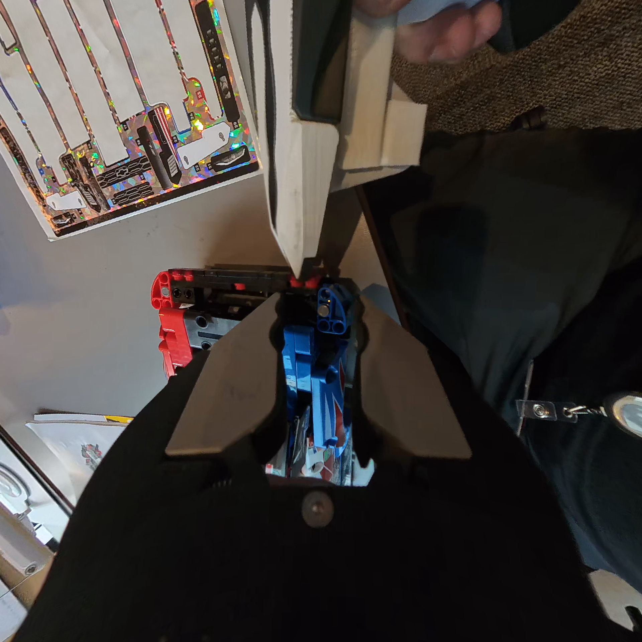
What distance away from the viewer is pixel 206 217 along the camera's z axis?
0.576ft

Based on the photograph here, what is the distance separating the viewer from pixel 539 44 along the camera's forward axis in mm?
560

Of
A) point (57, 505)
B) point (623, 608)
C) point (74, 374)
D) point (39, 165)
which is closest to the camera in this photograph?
point (39, 165)

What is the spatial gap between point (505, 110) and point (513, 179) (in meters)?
0.613

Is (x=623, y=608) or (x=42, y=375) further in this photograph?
(x=623, y=608)

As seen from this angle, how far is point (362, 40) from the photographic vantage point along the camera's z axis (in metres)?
0.082

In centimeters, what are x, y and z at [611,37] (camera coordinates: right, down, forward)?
(57.1, -55.6, 52.9)

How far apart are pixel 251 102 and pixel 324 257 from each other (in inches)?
3.49

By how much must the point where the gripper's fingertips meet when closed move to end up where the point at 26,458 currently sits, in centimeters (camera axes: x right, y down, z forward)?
(-44.9, 22.5, 25.9)

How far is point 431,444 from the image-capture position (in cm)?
6.5

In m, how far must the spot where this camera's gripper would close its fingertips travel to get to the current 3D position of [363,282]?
0.030

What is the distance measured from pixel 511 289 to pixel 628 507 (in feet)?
0.493

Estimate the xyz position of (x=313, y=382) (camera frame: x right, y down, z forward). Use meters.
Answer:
(-0.004, 0.032, 0.141)

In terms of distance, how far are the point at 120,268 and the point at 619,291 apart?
1.207ft

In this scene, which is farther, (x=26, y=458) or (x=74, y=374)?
(x=26, y=458)

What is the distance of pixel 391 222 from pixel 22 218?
0.305m

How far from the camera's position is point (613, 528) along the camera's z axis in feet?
0.559

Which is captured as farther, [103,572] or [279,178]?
[279,178]

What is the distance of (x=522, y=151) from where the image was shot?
0.690 ft

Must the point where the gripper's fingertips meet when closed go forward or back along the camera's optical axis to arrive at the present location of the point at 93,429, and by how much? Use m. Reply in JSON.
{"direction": "forward", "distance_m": 0.166}

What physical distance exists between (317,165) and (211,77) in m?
0.108

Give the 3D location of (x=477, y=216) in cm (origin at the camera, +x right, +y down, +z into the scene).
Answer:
(12.6, -8.3, 21.5)

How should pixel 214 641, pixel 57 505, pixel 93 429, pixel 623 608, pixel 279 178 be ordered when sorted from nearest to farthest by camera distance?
pixel 214 641 → pixel 279 178 → pixel 93 429 → pixel 57 505 → pixel 623 608

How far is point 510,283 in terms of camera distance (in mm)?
216

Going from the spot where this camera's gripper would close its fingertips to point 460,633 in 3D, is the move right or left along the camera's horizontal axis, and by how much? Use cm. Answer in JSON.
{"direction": "right", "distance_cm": 2.0}

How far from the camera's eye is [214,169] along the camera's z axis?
161mm

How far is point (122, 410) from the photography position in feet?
0.951
